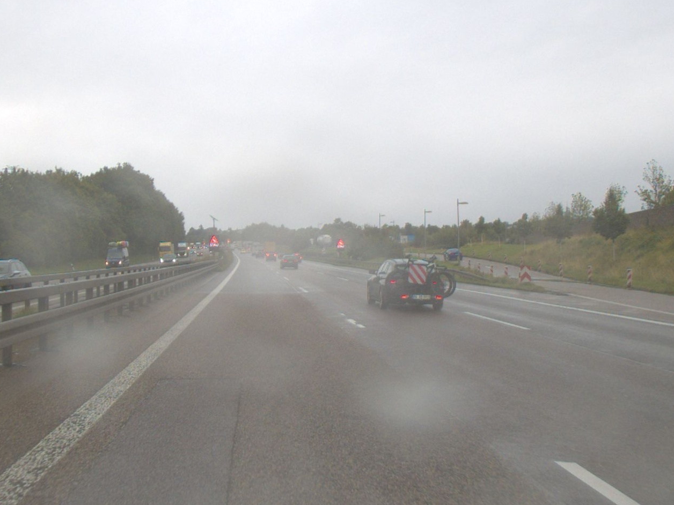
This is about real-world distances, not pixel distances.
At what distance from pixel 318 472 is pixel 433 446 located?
1.26 meters

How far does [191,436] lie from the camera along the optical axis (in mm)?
7367

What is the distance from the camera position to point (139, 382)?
10.3 meters

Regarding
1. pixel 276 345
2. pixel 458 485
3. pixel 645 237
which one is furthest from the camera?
pixel 645 237

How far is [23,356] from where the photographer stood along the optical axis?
13.0m

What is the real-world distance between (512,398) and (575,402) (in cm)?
65

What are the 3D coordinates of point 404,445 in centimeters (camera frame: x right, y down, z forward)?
(55, 151, 716)

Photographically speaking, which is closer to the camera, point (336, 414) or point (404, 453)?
point (404, 453)

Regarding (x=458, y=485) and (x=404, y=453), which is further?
(x=404, y=453)

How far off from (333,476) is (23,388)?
17.2 ft

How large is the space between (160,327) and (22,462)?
12317mm

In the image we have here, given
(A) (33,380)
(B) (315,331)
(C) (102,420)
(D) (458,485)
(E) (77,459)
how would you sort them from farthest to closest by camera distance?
(B) (315,331)
(A) (33,380)
(C) (102,420)
(E) (77,459)
(D) (458,485)

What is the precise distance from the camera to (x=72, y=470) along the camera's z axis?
612 cm

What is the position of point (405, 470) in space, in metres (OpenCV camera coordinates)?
(0.50, 1.51, 6.34)

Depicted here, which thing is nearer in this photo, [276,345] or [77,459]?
[77,459]

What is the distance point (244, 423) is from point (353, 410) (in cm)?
141

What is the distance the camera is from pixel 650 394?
10.1 meters

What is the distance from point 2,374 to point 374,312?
14224 millimetres

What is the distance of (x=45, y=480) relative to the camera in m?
5.85

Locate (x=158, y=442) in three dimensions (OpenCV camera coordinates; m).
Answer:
(-1.46, 1.48, 6.98)

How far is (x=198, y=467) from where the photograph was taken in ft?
21.0

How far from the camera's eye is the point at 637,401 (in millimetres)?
9459

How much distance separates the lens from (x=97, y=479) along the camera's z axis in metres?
5.77
